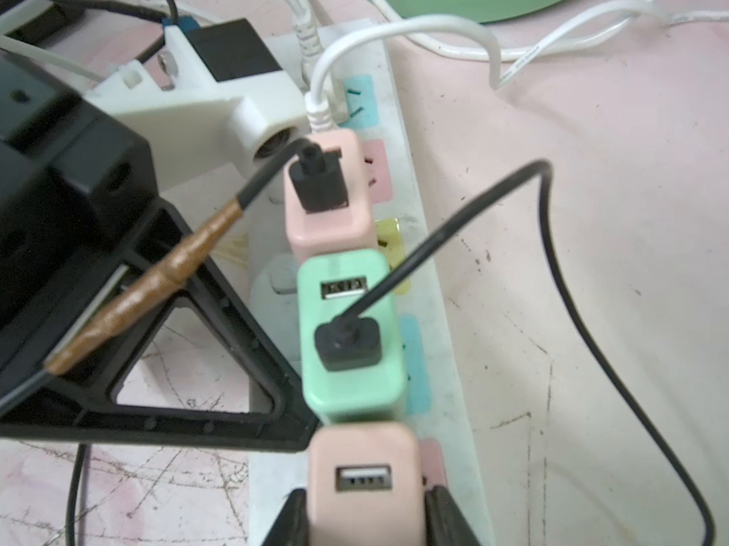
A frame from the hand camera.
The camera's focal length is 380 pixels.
The power strip: which way does the black plug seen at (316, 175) have to move to get there, right or left?
Answer: right
Should the black plug go down or up in the frame in order to reach the power strip?
Answer: down
Judging by depth from the camera, is the green adapter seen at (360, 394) farther or closer than the power strip?
Answer: closer
What should the robot do to move the green adapter seen at (360, 394) to where the black plug seen at (316, 175) is? Give the distances along the camera's left/right, up/down and forward/back. [cm] Positive means left and down and forward.
Answer: 1.1, -5.0, 0.5
Does the black plug have a width below 2.5 cm? (yes/no)
Answer: Yes.
